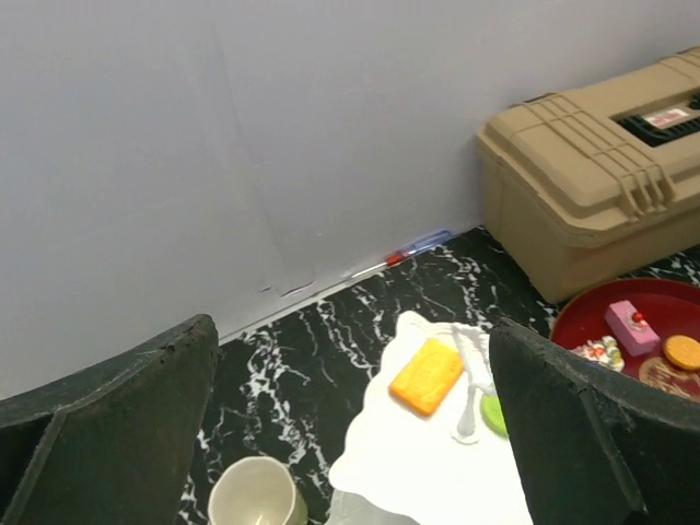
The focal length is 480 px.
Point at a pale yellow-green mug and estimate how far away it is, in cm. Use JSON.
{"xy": [256, 498], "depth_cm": 48.3}
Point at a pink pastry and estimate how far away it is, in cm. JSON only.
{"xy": [636, 336], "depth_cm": 59.8}
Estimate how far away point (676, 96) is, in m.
0.632
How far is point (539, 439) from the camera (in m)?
0.108
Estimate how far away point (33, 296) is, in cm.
55.3
